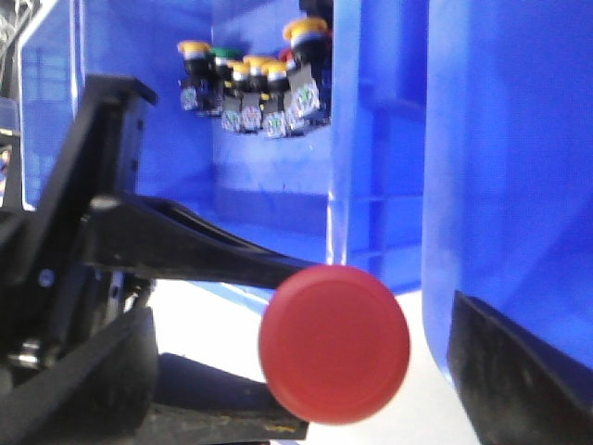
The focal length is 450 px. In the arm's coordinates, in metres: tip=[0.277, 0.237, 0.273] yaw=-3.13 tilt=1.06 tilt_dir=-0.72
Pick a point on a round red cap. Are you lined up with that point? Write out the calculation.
Round red cap: pixel (334, 346)
Where the gripper would land, going straight down: (303, 336)
Gap right in the image ≈ 0.013 m
Gap up in the image ≈ -0.002 m
Image right, in the arm's axes = (cos(yaw), sin(yaw)) = (cos(-3.13), sin(-3.13)) = (-1.000, -0.012)
Image up, in the arm's axes = (-sin(yaw), cos(yaw)) = (0.012, -1.000)
Move = gap right × image right + gap up × image up = 0.013 × (-1.000, -0.012) + (-0.002) × (0.012, -1.000) = (-0.013, 0.002) m
Target = tip + move = (0.277, 0.237) + (-0.013, 0.002) = (0.264, 0.239) m
Distance to move = √((-0.013)² + 0.002²) = 0.013 m
Lined up (within 0.02 m)? 0.013 < 0.02, so yes
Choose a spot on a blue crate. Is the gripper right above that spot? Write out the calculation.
Blue crate: pixel (371, 139)
Where the gripper would land, going straight down: (303, 336)
Gap right in the image ≈ -0.031 m (measured in the arm's xy plane; from this camera angle, the point appears right of the landing spot)
Gap up in the image ≈ 0.082 m
Image right, in the arm's axes = (cos(yaw), sin(yaw)) = (cos(-3.13), sin(-3.13)) = (-1.000, -0.012)
Image up, in the arm's axes = (-sin(yaw), cos(yaw)) = (0.012, -1.000)
Move = gap right × image right + gap up × image up = -0.031 × (-1.000, -0.012) + 0.082 × (0.012, -1.000) = (0.032, -0.082) m
Target = tip + move = (0.277, 0.237) + (0.032, -0.082) = (0.309, 0.155) m
Distance to move = √(0.032² + (-0.082)²) = 0.088 m
Lined up (within 0.02 m)? 0.088 ≥ 0.02, so no
